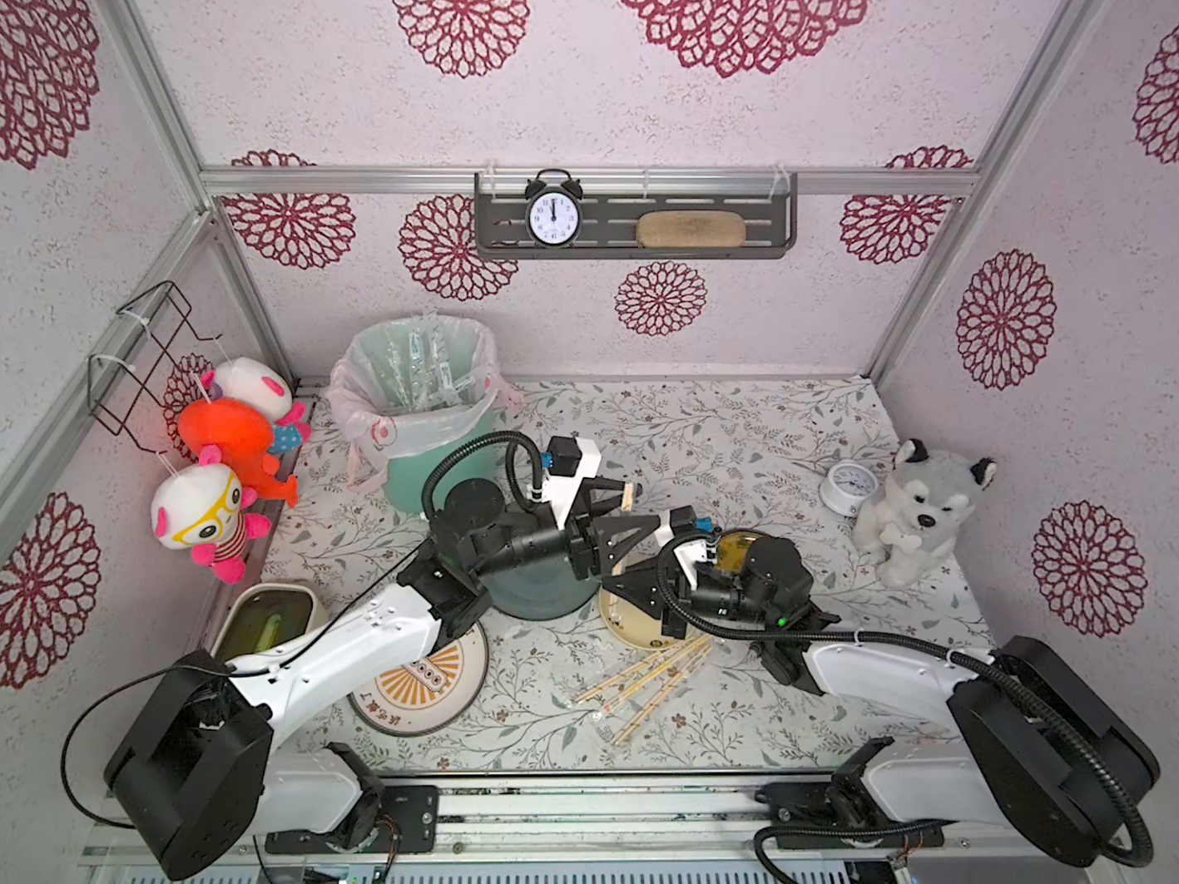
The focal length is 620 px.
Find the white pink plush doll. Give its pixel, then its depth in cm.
(289, 420), 103.0 cm
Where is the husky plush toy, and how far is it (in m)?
(913, 523), 0.856 m
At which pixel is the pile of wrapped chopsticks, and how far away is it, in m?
(619, 700), 0.845 m
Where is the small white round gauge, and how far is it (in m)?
(847, 485), 1.031 m
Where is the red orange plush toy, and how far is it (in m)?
(257, 466), 0.982 m
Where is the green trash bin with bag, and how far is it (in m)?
(405, 382), 0.944 m
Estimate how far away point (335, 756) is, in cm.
66.1
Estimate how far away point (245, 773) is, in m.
0.421
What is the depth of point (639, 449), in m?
1.131
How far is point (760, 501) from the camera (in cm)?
105.9
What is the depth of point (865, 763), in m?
0.658
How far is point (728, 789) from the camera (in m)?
0.790
